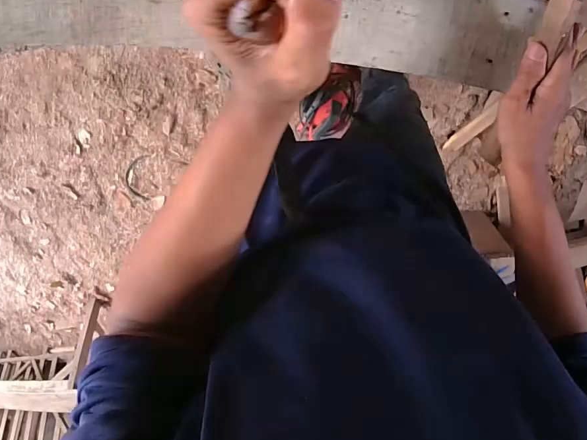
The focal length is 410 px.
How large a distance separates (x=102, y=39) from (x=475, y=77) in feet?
1.235

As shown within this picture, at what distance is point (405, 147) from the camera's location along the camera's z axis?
49.6 cm

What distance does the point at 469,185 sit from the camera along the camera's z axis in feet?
5.063

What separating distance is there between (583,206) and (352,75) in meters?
1.324

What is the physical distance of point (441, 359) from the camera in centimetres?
21.5

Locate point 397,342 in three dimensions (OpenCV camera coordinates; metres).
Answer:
(0.062, 0.075, 0.231)

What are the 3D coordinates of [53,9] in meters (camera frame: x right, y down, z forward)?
(-0.237, -0.200, 0.308)

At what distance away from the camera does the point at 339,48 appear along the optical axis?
1.144ft

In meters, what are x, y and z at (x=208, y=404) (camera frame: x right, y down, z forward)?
(-0.050, 0.111, 0.221)

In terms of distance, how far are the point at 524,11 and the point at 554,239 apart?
0.233 metres

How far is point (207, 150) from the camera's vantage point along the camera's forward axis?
269 mm

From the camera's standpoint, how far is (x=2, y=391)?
1.368 meters

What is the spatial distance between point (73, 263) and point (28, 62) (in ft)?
2.991

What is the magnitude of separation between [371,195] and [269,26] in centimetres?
24.8

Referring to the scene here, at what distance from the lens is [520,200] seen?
370 mm

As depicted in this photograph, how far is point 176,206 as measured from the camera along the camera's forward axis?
0.939ft

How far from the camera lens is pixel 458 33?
0.339 m
